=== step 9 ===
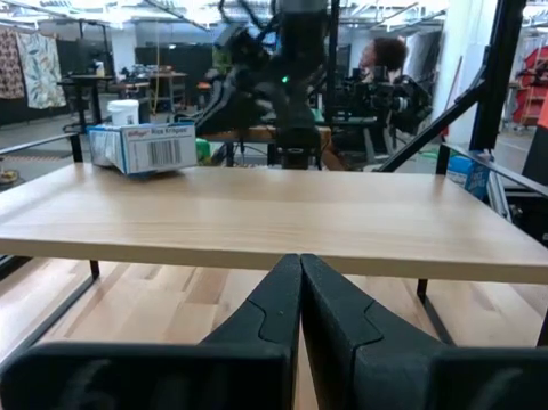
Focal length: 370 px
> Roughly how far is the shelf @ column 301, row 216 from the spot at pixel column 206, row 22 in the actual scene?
3830 mm
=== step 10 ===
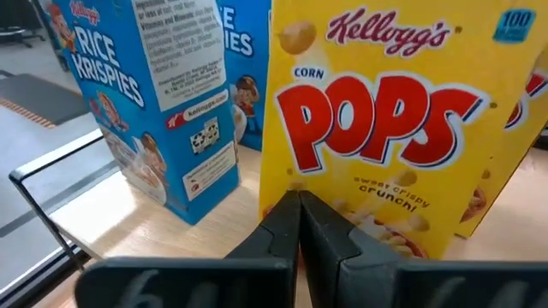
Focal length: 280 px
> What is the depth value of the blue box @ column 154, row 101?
107 mm
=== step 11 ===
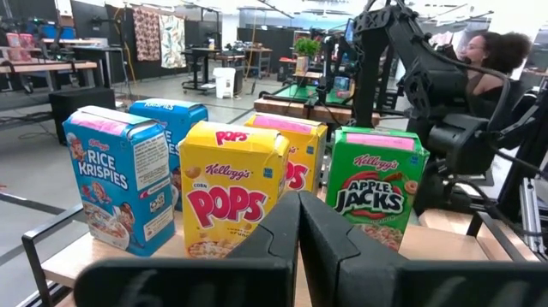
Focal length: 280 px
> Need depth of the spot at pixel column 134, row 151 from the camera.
212 mm
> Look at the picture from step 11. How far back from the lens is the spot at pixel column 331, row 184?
235 mm
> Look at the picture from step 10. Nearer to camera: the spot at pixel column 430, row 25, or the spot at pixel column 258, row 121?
the spot at pixel column 430, row 25
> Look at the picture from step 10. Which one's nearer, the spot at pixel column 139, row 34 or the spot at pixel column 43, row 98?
the spot at pixel column 139, row 34
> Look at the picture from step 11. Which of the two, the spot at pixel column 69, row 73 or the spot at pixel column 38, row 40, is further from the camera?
the spot at pixel column 69, row 73
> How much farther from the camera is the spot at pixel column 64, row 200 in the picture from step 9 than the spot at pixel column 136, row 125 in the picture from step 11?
81 mm
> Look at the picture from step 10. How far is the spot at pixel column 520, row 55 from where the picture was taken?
71 mm
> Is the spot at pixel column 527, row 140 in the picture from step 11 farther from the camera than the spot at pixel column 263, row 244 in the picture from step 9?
yes
